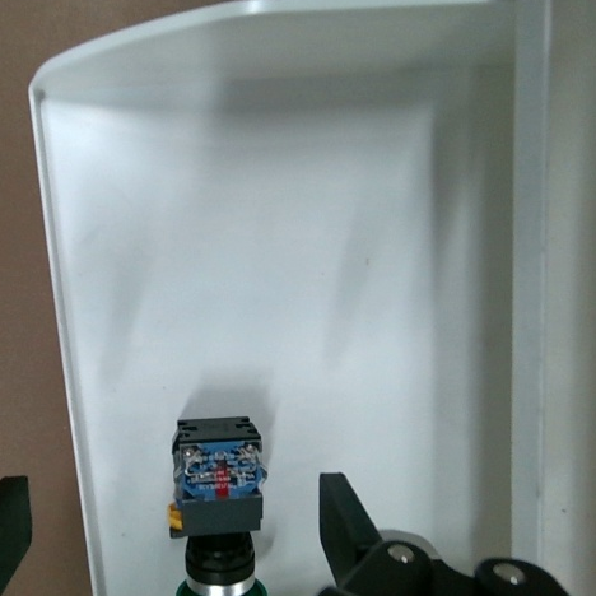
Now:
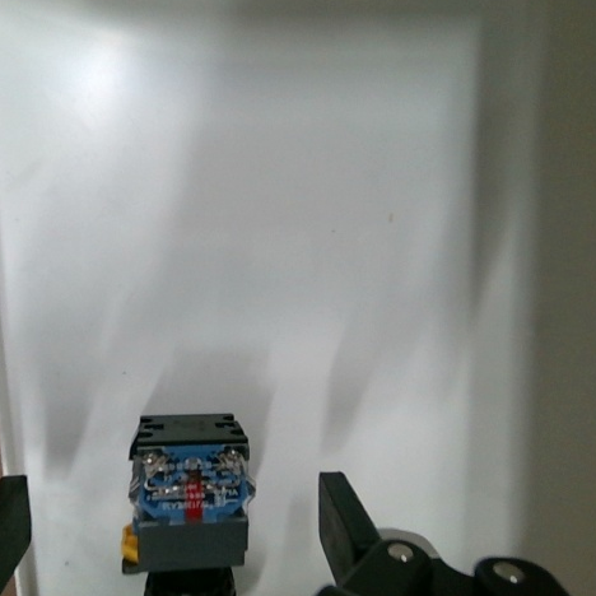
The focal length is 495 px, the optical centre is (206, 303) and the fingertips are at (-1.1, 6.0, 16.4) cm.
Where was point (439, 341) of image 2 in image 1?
[409, 356]
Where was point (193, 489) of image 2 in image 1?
[221, 474]
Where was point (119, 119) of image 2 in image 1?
[157, 196]
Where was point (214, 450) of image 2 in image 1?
[236, 445]
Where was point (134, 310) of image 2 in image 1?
[171, 340]
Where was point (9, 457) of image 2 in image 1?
[80, 454]
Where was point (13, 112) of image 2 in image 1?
[77, 194]
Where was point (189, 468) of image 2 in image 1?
[217, 458]
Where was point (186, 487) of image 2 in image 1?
[216, 472]
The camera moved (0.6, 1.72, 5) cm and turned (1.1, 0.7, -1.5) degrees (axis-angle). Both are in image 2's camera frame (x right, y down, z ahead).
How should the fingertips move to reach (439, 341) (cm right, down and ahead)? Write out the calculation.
In image 1: (409, 356)
Lens distortion: small
Corrected for the turn = (409, 356) rotated by (-1.1, -0.7, 1.5) degrees = (401, 371)
Parallax in x = 401 - 439 = -38 px
Pixels from centre = 401 - 206 = 195 px
Depth = (focal length × move right - pixels from centre × move ahead) / parallax = (495 × 0.6 - 195 × 5) / (-38) = (297 - 975) / (-38) = -678 / (-38) = 17.8 cm
Right of the camera = (x - centre x) × depth / focal length = (439 - 206) × 17.8 / 495 = 8.4 cm
Down from the camera = (y - centre y) × depth / focal length = (341 - 303) × 17.8 / 495 = 1.4 cm
From the fingertips = (right, down, depth) - fingertips = (8.4, 1.4, 17.8) - (-1.1, 6.0, 16.4) = (9.5, -4.6, 1.4) cm
If I closed now, would that point be between the fingertips? no
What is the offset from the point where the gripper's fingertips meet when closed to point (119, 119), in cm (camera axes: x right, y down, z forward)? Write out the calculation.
In image 1: (157, 196)
Lens distortion: small
Corrected for the turn = (157, 196) rotated by (-1.1, -0.7, 1.5) degrees = (154, 204)
Parallax in y = 204 - 119 = 85 px
Pixels from centre = 204 - 303 = -99 px
Depth = (focal length × move down - pixels from centre × move ahead) / parallax = (495 × 1.72 - (-99) × 5) / 85 = (851.4 - (-495)) / 85 = 1346.4 / 85 = 15.8 cm
Right of the camera = (x - centre x) × depth / focal length = (119 - 206) × 15.8 / 495 = -2.8 cm
Down from the camera = (y - centre y) × depth / focal length = (119 - 303) × 15.8 / 495 = -5.9 cm
From the fingertips = (right, down, depth) - fingertips = (-2.8, -5.9, 15.8) - (-1.1, 6.0, 16.4) = (-1.7, -11.9, -0.6) cm
If I closed now, would that point be between the fingertips? no
